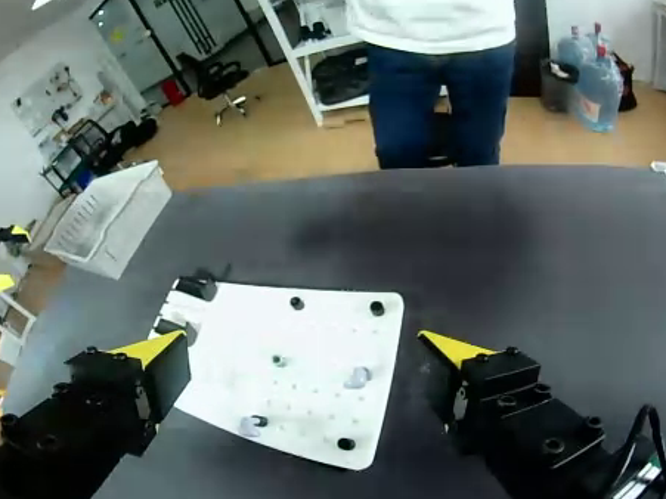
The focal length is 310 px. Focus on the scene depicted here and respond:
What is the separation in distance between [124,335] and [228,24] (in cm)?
422.8

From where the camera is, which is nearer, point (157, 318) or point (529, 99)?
point (157, 318)

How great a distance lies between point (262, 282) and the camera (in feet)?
1.157

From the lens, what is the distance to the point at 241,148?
2.288 metres

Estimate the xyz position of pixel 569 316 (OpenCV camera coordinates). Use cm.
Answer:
(20.6, 6.2, 21.1)

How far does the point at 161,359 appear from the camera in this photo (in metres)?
0.084

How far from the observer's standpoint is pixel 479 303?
9.96 inches

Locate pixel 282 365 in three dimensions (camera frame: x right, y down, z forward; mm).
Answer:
(-44, 106, 269)

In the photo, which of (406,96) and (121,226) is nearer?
(121,226)

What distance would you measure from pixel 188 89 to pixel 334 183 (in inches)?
194.37

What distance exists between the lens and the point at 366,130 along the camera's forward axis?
1854 mm

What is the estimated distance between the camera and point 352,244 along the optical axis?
1.123 ft

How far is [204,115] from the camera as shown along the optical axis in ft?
10.469

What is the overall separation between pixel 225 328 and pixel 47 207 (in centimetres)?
448.9

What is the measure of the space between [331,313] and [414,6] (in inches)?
22.29

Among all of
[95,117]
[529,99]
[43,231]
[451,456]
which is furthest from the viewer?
[95,117]

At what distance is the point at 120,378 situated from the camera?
0.061 metres

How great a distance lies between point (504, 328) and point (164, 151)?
3548 millimetres

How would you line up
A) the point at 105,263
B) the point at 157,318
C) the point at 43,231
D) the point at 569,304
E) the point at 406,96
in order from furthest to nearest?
the point at 43,231 > the point at 406,96 > the point at 105,263 > the point at 157,318 > the point at 569,304

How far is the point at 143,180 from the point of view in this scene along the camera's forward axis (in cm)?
49.3

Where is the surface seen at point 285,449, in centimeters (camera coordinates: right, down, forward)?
(-3.6, 16.9, 22.2)

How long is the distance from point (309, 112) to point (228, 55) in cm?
236.0

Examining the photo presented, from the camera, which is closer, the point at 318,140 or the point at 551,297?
the point at 551,297
